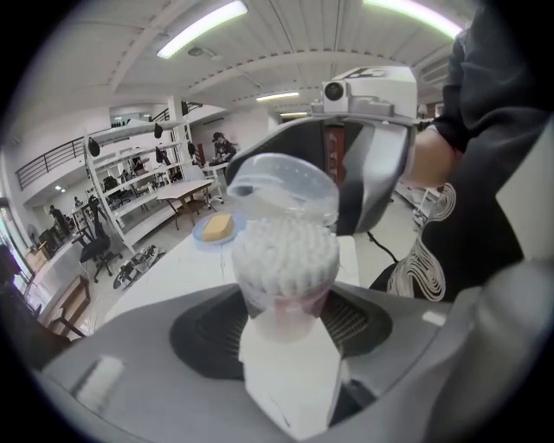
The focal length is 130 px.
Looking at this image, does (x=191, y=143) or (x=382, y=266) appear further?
(x=191, y=143)

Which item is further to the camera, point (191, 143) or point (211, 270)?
point (191, 143)

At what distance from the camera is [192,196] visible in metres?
2.07

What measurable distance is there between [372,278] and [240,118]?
635.0cm

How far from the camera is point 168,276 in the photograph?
357 millimetres

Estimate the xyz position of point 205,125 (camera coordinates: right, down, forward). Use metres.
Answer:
(-3.240, -4.149, 4.512)

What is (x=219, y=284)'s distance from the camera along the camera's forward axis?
0.35 metres

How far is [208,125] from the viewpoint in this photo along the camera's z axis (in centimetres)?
450.0

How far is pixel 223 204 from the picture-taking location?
2.71m

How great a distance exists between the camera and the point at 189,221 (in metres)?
2.16

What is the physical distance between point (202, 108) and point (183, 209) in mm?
4877

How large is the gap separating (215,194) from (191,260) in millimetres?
2983

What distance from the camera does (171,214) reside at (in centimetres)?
211.4

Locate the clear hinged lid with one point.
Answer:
(286, 184)

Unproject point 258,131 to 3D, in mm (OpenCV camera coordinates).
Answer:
(-885, -3688, 4779)

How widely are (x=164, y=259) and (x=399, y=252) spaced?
7.228ft

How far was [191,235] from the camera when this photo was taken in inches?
21.40

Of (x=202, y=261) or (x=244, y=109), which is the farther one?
(x=244, y=109)
